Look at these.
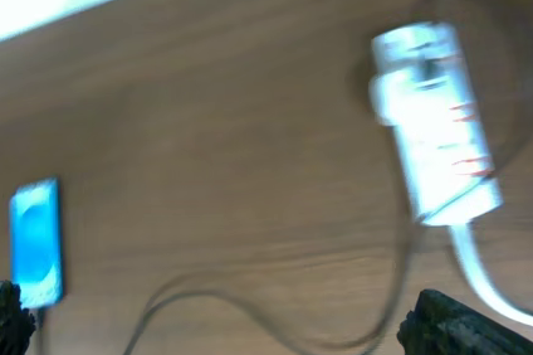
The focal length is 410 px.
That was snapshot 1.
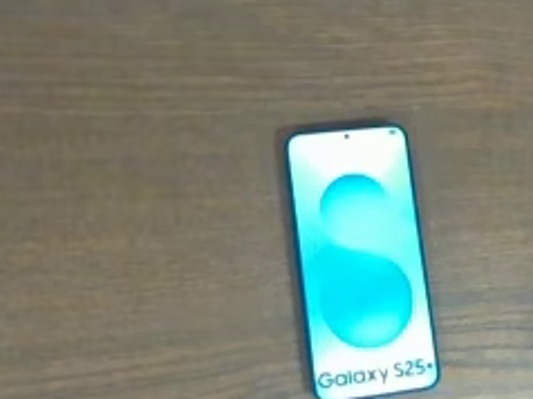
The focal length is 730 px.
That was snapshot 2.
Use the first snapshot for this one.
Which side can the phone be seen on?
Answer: Left.
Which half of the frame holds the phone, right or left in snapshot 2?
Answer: Right.
